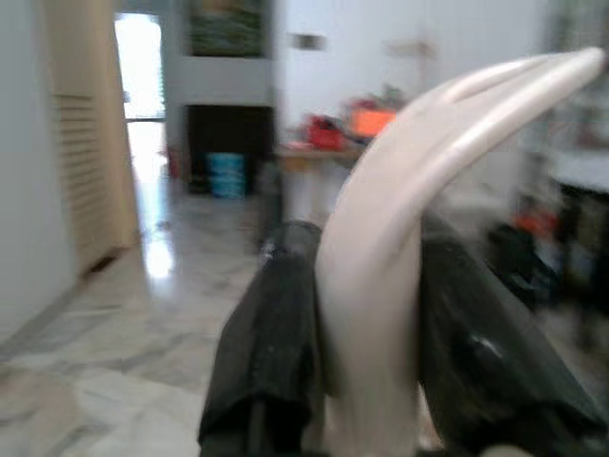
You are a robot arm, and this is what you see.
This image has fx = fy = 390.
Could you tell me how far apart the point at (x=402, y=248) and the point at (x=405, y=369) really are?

Approximately 2.5 cm

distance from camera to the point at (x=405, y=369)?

Approximately 7.1 cm

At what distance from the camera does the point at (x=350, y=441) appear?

Approximately 7.9 cm

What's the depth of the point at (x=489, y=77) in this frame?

Approximately 6.6 cm

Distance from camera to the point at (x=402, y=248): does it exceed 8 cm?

No

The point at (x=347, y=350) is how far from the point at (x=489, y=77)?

Approximately 5.4 cm

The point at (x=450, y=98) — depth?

Approximately 6.7 cm

